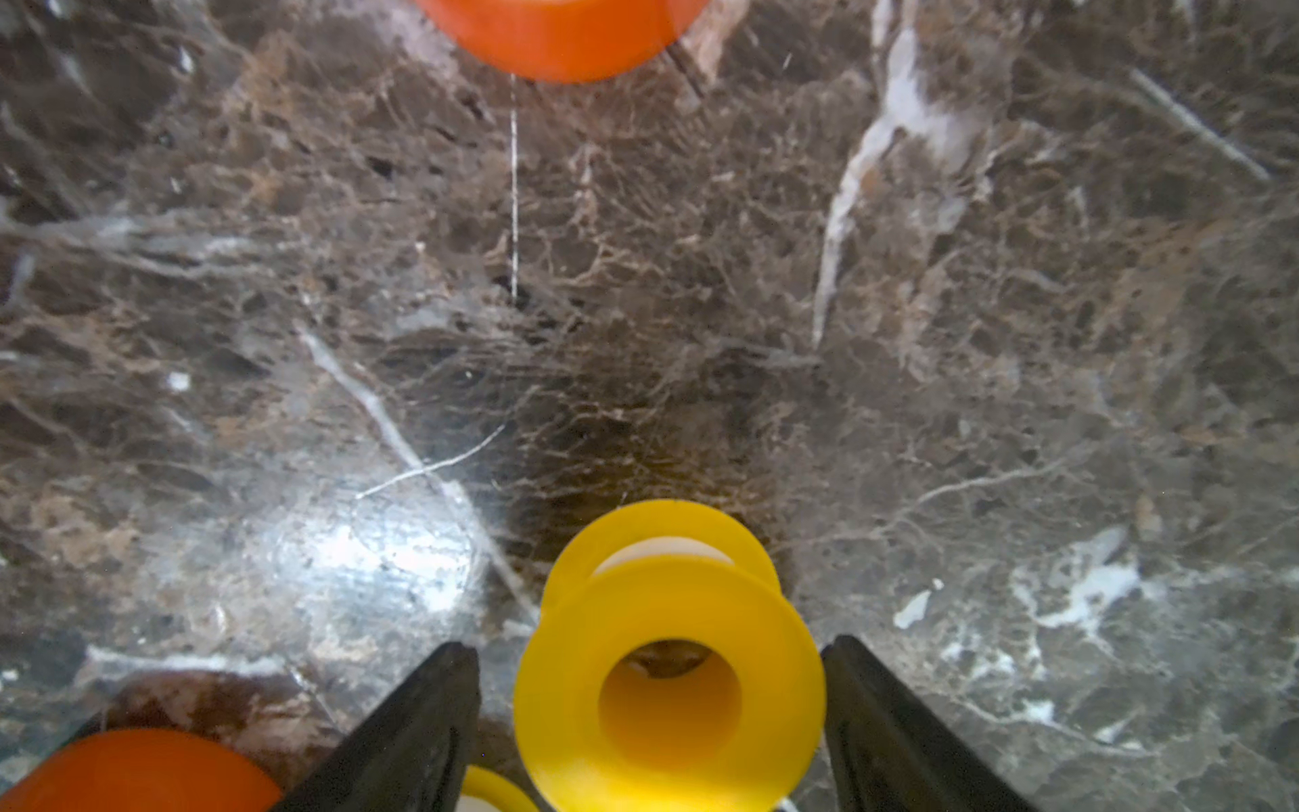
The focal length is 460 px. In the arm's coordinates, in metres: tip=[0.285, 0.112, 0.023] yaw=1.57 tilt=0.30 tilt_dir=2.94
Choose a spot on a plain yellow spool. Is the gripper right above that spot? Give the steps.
Plain yellow spool: at (669, 695)
Spot straight below the gripper: (646, 618)
Error right in the picture ≈ 0.005 m
Error up in the picture ≈ -0.013 m
Picture right, in the arm's axes = (cos(yaw), sin(yaw)) = (cos(1.57), sin(1.57)) = (0.001, 1.000)
Picture up, in the arm's axes = (-sin(yaw), cos(yaw)) = (-1.000, 0.001)
Move = error right × picture right + error up × picture up = 0.005 × (0.001, 1.000) + (-0.013) × (-1.000, 0.001) = (0.013, 0.005) m
Target = tip + move = (0.285, 0.112) + (0.013, 0.005) = (0.298, 0.117) m
Distance to move = √(0.013² + 0.005²) = 0.014 m
Lined up (within 0.02 m)? 0.014 < 0.02, so yes
